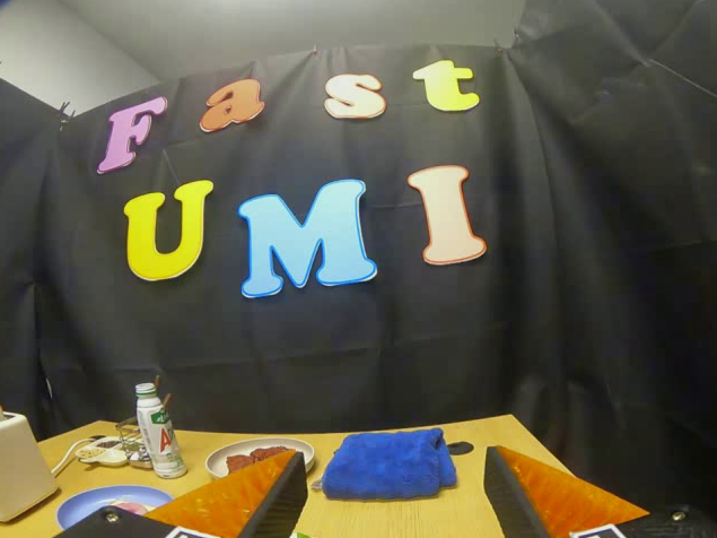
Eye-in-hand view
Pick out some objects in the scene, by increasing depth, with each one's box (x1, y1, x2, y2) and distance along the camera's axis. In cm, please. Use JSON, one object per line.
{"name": "blue towel", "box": [323, 427, 456, 500], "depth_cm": 47.8}
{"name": "white bottle", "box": [135, 383, 187, 478], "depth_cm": 51.0}
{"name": "colorful foam letter", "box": [123, 180, 213, 281], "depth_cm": 90.0}
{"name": "colorful foam letter", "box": [238, 179, 376, 298], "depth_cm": 91.1}
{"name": "colorful foam letter", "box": [97, 97, 167, 174], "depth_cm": 91.3}
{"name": "colorful foam letter", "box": [408, 165, 487, 264], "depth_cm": 92.3}
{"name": "colorful foam letter", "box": [200, 79, 264, 132], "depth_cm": 94.3}
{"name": "colorful foam letter", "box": [324, 73, 386, 119], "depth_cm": 95.4}
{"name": "colorful foam letter", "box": [412, 60, 479, 112], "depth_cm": 96.9}

